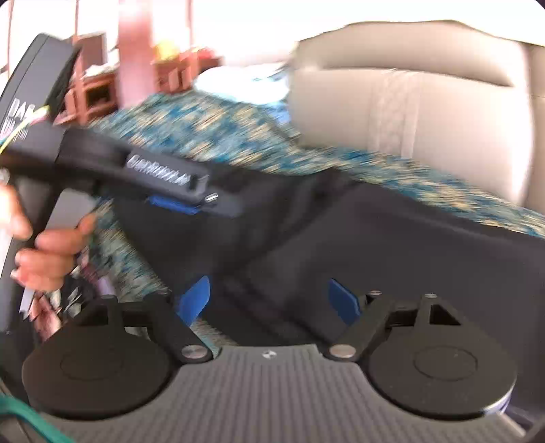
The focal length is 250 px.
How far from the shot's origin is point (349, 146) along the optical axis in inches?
22.90

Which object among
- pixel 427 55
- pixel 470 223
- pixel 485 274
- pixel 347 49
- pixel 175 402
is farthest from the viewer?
pixel 347 49

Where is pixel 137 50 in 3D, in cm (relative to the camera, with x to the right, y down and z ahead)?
(-45.3, -57.2, 63.3)

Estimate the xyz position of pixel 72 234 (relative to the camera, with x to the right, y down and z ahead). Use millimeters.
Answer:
(-133, 10, 131)

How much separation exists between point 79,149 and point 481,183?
0.604 metres

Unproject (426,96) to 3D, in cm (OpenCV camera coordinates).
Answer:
(33.6, -26.6, 42.7)

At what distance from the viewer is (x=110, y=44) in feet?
3.633

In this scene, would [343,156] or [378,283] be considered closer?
[378,283]

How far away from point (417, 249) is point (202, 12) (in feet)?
6.019

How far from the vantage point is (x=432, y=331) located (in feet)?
0.191

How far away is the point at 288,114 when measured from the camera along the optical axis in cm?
70.3

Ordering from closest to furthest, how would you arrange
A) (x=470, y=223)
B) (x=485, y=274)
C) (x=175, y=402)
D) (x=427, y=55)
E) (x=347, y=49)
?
(x=175, y=402), (x=485, y=274), (x=470, y=223), (x=427, y=55), (x=347, y=49)

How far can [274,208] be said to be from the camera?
0.971ft

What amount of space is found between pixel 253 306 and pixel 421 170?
1.449ft

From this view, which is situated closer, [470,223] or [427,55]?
[470,223]

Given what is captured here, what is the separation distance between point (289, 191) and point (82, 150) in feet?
0.824

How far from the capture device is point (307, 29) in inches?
34.48

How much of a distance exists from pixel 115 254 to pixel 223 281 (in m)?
0.185

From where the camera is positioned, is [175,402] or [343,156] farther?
[343,156]

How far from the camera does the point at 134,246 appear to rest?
281mm

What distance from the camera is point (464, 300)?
147 mm

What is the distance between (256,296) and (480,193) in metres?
0.437

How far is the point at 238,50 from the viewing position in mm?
1198
